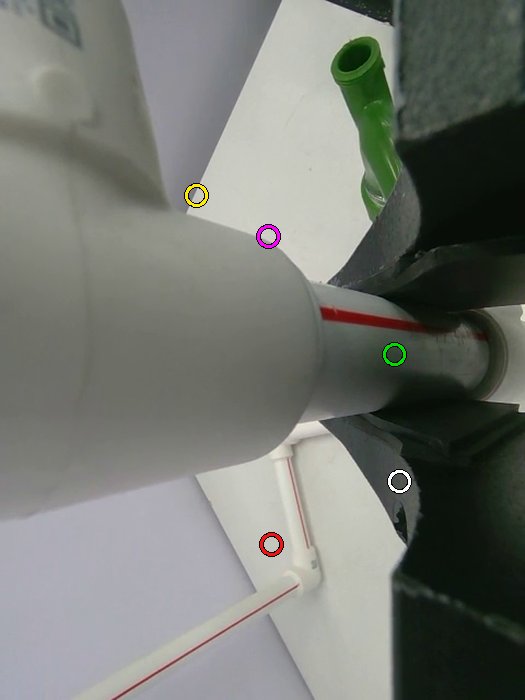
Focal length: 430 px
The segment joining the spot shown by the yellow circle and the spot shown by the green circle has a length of 74 centimetres.
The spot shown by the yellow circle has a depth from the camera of 76 centimetres.
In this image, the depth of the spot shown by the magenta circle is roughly 63 centimetres.
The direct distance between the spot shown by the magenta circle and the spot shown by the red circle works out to 45 centimetres.
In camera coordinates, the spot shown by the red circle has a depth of 62 centimetres.
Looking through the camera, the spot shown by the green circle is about 9 centimetres away.
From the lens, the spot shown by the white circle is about 7 centimetres away.
